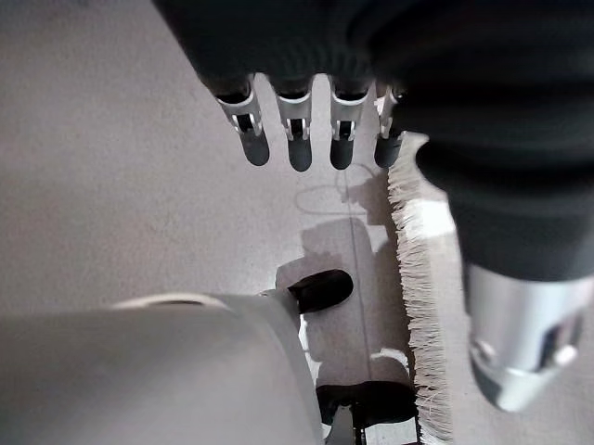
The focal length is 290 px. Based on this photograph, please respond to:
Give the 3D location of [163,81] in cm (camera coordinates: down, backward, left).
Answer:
(-35.5, -65.4, 31.3)

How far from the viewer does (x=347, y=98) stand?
0.15 metres

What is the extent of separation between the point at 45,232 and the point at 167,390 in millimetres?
775

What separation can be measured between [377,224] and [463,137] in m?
0.53

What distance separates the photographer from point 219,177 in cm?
63.1

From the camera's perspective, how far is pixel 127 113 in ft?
2.17

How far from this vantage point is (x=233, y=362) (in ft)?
0.46

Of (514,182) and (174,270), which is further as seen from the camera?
(174,270)

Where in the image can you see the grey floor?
[121,185]

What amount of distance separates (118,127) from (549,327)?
80.8 cm

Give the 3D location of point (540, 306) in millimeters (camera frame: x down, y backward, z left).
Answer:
(20, -85, -69)

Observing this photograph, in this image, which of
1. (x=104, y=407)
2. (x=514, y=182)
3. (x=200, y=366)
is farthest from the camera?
(x=200, y=366)

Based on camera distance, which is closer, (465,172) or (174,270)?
(465,172)

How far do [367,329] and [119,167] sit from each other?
0.65 metres

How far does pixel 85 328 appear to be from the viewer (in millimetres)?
107

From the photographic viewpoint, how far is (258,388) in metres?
0.15

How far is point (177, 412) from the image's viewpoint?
105 mm

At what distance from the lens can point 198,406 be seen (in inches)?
4.45
